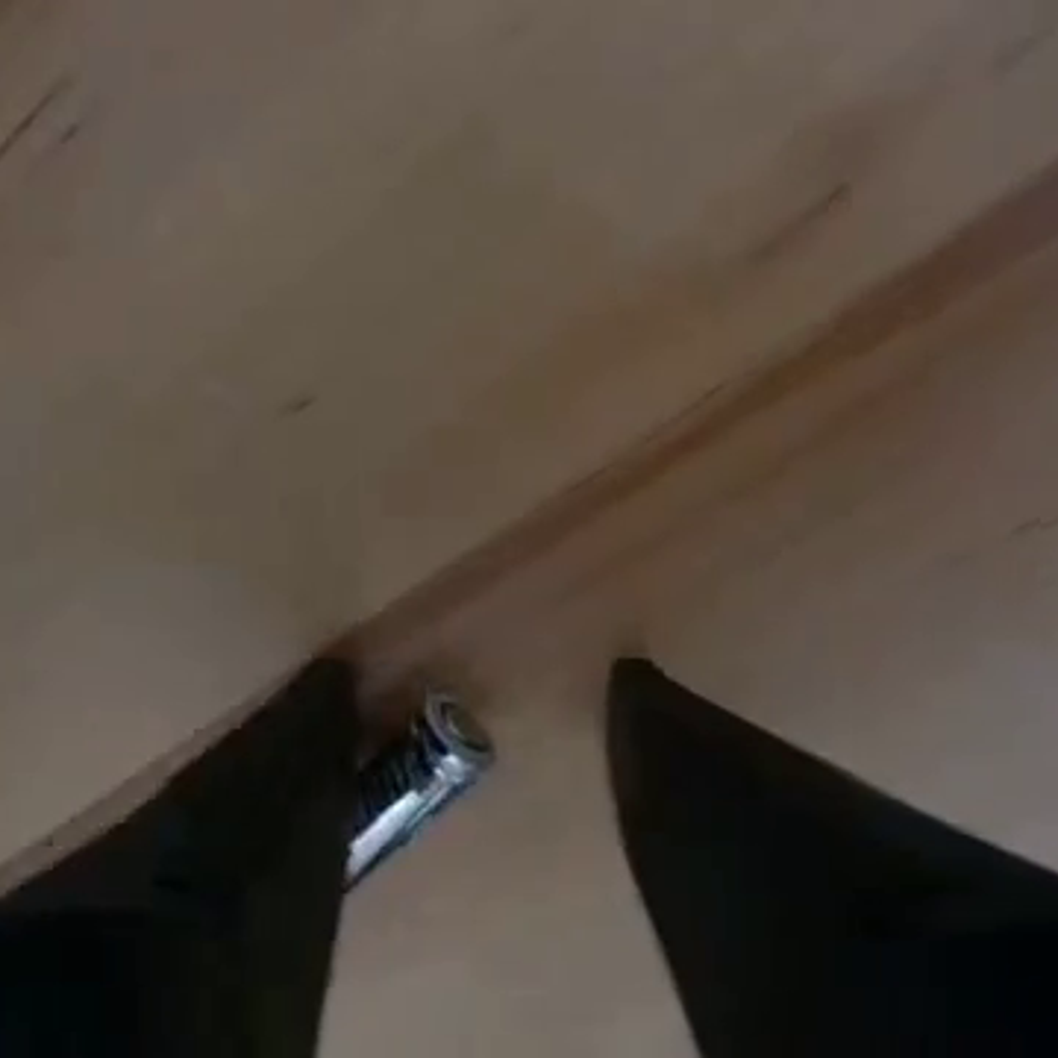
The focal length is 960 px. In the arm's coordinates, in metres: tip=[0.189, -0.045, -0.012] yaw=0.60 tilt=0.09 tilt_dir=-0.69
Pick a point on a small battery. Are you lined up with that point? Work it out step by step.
Small battery: at (430, 765)
Spot straight below the gripper: (477, 704)
Offset right in the picture ≈ -0.006 m
Offset up in the picture ≈ -0.005 m
Picture right, in the arm's axes = (cos(yaw), sin(yaw)) = (cos(0.60), sin(0.60)) = (0.825, 0.565)
Picture up, in the arm's axes = (-sin(yaw), cos(yaw)) = (-0.565, 0.825)
Move = offset right · picture right + offset up · picture up = -0.006 · (0.825, 0.565) + (-0.005) · (-0.565, 0.825) = (-0.002, -0.008) m
New position = tip + move = (0.189, -0.045) + (-0.002, -0.008) = (0.187, -0.053) m
Distance to move = √((-0.002)² + (-0.008)²) = 0.008 m
Lined up (within 0.02 m)? 0.008 < 0.02, so yes
